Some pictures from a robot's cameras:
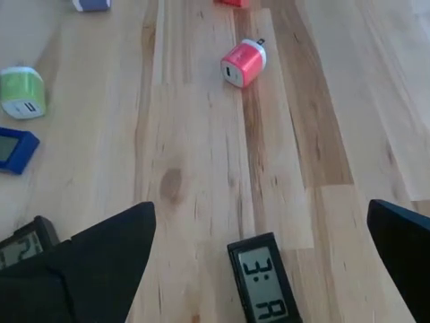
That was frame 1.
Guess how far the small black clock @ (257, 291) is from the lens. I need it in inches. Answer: approximately 8 inches
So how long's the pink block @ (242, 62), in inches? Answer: approximately 2 inches
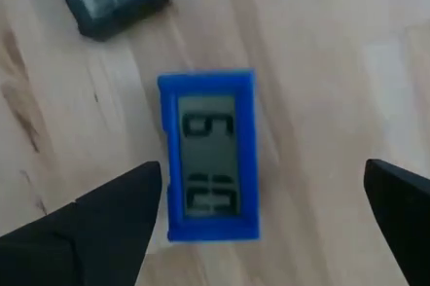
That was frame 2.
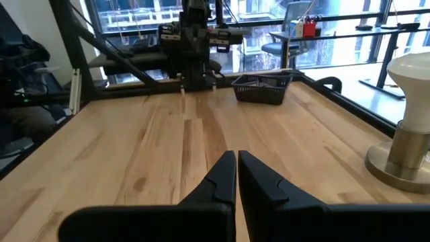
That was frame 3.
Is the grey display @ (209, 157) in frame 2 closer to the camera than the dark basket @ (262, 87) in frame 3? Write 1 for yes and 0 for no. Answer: 1
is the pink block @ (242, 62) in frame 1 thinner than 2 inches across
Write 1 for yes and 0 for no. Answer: 1
